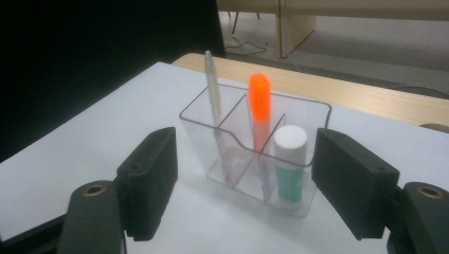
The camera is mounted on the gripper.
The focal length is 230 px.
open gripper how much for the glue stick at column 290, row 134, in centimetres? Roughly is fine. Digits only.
2

